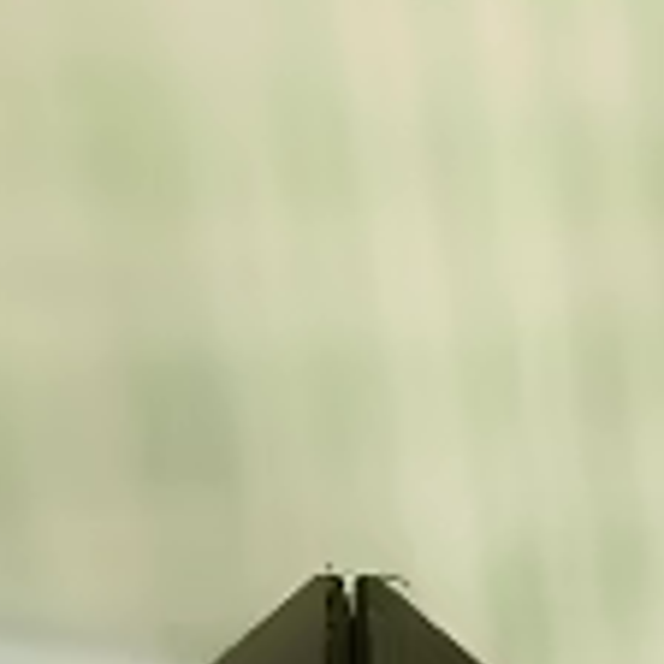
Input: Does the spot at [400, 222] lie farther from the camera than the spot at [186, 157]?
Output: Yes.
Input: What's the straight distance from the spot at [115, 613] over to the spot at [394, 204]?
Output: 182 millimeters.
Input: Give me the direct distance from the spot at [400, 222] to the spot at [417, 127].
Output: 37 millimeters.
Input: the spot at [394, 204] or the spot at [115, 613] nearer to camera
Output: The spot at [115, 613].
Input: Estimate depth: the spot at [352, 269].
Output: 490 millimeters.
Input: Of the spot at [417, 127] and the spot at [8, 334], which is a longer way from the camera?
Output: The spot at [417, 127].
